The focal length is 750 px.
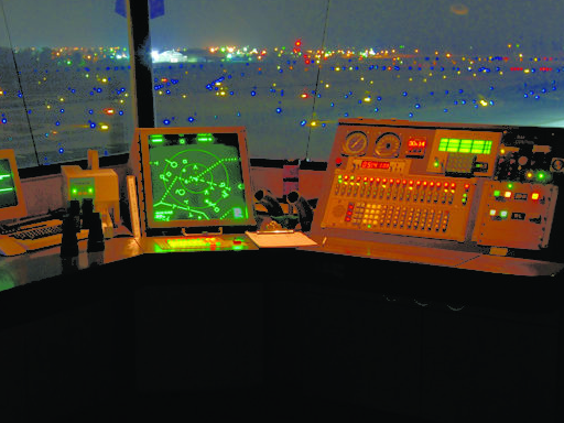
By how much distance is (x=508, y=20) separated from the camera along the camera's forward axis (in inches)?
201

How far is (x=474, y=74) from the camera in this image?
178 ft

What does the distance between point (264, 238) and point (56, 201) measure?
4.03ft

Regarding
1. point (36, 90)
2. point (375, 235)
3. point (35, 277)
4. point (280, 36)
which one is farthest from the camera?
point (36, 90)

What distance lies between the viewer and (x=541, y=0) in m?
4.26

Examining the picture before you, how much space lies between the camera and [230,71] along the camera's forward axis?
5918cm

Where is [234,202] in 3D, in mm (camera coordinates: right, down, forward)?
(-229, -46, 3570)

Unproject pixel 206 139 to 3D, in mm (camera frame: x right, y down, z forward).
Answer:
(-363, -348, 3594)

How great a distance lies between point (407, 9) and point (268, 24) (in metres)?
1.05

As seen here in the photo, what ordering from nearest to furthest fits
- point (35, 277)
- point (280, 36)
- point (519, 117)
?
point (35, 277) < point (280, 36) < point (519, 117)

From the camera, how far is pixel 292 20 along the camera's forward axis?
5203mm

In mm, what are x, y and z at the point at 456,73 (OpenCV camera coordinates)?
(13071, -10497, 57904)

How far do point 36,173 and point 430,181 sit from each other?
6.33ft

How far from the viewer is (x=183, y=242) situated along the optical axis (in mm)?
3293

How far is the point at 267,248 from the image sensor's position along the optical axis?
320cm

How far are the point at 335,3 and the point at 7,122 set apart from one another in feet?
125

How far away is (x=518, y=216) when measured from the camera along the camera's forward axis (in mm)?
3233

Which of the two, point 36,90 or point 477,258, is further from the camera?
point 36,90

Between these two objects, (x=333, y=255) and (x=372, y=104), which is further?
(x=372, y=104)

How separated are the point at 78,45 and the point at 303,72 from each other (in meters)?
57.4

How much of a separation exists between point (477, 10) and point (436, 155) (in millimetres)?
2210

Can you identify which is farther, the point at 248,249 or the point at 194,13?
the point at 194,13

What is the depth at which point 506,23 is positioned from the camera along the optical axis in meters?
5.08
